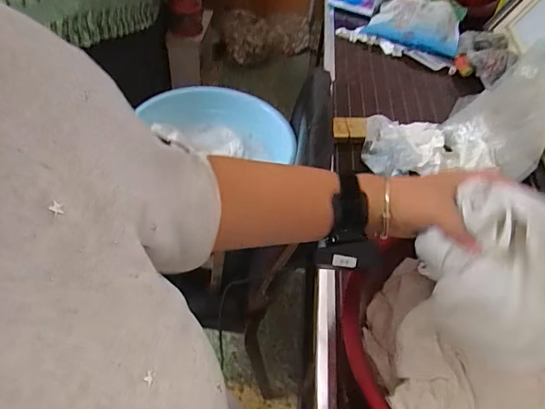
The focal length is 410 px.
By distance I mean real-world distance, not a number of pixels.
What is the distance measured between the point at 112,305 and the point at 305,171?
306 millimetres

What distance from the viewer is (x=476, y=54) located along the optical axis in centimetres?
100.5

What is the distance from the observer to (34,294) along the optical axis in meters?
0.159

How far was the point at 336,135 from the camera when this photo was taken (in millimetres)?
840

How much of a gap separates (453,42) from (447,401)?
94.7 centimetres

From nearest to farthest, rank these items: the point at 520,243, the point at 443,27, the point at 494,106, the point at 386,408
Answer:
the point at 520,243 → the point at 386,408 → the point at 494,106 → the point at 443,27

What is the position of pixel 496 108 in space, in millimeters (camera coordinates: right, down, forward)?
(418, -178, 833)

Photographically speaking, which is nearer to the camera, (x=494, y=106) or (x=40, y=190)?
(x=40, y=190)

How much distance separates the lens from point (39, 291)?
0.160 m

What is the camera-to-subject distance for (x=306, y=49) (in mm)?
2815

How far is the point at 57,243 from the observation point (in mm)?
171

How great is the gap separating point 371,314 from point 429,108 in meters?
0.646

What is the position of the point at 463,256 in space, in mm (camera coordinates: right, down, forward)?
(182, 52, 412)

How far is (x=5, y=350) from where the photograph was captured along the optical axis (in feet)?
0.480

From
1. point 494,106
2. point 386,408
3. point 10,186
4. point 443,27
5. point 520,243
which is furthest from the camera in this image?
point 443,27

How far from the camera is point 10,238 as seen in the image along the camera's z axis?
0.508 feet

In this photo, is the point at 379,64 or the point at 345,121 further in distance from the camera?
the point at 379,64

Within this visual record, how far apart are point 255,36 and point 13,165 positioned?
2.560 meters

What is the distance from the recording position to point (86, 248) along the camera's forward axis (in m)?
0.177

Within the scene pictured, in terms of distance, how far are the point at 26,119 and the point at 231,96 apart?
2.797 feet

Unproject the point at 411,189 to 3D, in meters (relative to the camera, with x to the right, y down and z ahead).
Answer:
(0.145, -0.014, 0.452)

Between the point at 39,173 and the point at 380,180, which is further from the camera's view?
the point at 380,180

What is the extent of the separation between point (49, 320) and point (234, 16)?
2.495 meters
